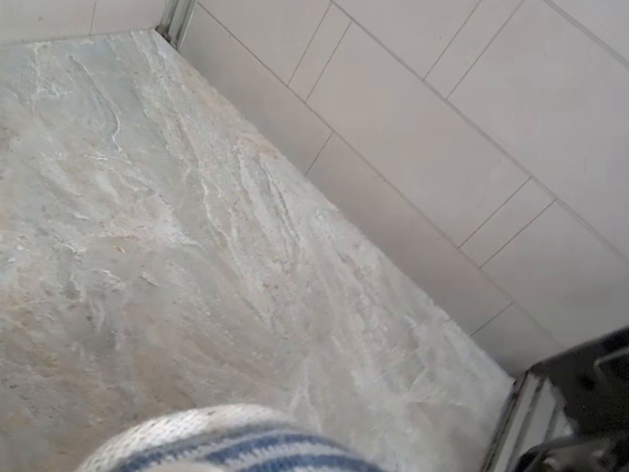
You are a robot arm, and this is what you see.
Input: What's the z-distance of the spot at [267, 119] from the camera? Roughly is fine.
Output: 0.83 m
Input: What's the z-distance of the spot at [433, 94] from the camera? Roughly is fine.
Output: 0.72 m
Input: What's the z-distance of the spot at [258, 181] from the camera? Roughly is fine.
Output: 0.69 m
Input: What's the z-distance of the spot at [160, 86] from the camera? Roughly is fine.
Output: 0.71 m
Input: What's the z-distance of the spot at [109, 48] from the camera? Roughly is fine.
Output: 0.71 m
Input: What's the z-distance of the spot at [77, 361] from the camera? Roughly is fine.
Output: 0.39 m
